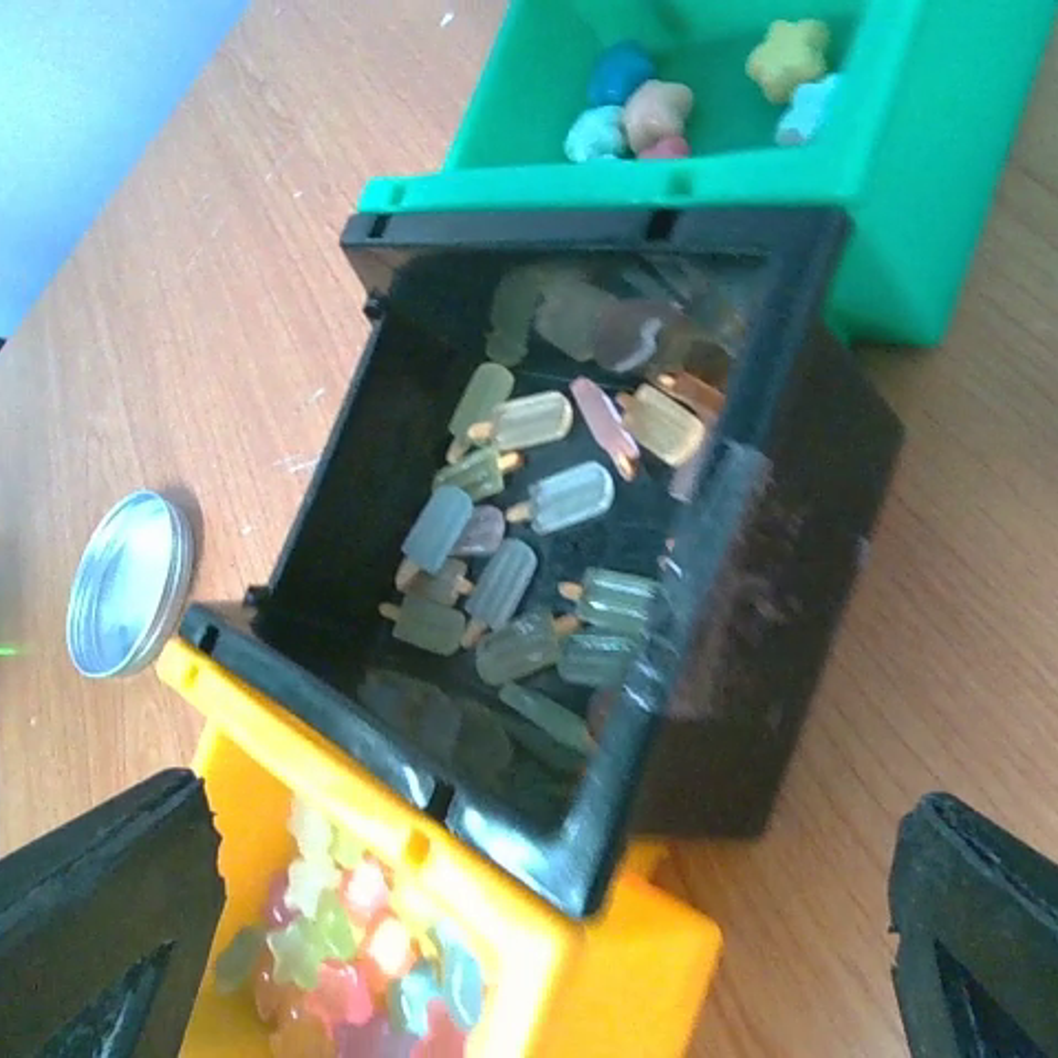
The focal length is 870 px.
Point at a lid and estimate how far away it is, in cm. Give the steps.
Location: (137, 560)
Edge pixels: (99, 677), (159, 497)
Span in pixels = sqrt((159 - 99)^2 + (677 - 497)^2) = 190 px
Physical span ≈ 8.5 cm
Distance from the camera = focal length * physical span / span in pixels = 870 * 8.5 / 190 = 38.9 cm
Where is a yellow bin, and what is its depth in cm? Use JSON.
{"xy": [611, 981], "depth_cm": 15.7}
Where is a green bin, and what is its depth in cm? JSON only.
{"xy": [911, 144], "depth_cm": 16.5}
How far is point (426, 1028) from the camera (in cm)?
22.1
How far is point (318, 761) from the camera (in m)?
0.17
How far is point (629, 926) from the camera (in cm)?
16.7
